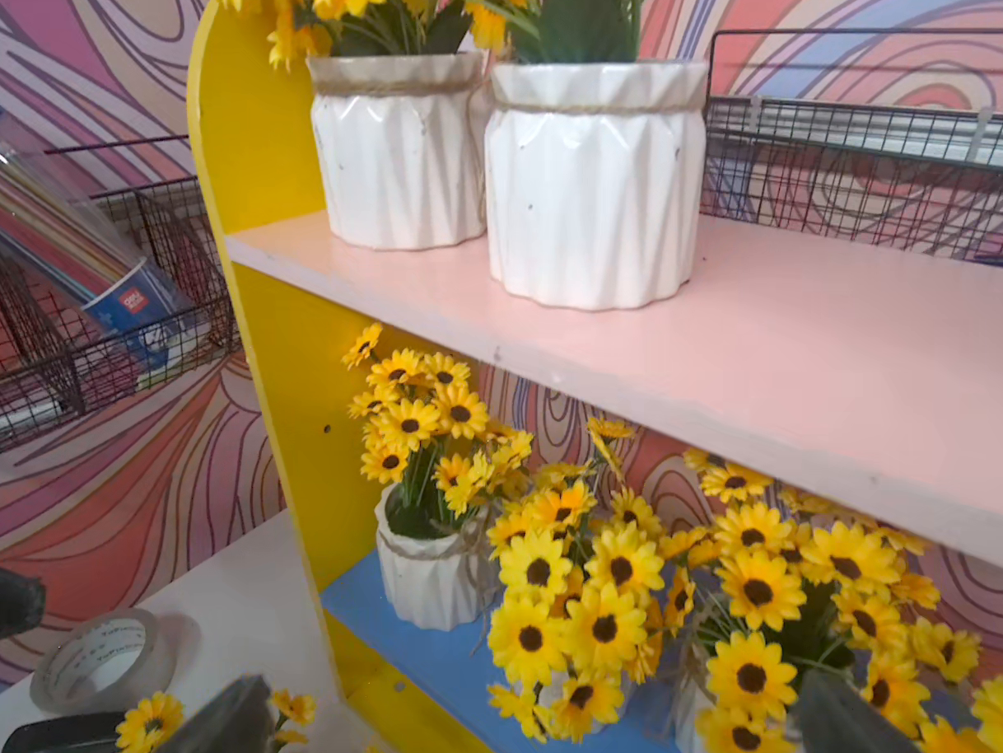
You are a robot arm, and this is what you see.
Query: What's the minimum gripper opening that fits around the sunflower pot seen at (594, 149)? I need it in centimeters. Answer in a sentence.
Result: That'd be about 8.4cm.
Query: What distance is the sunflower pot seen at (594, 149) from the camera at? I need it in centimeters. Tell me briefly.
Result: Roughly 19.4cm.
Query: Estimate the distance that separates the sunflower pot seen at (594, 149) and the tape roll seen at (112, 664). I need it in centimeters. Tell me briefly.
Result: Somewhere around 64.4cm.
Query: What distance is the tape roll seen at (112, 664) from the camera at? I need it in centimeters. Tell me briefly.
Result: Depth: 53.8cm.
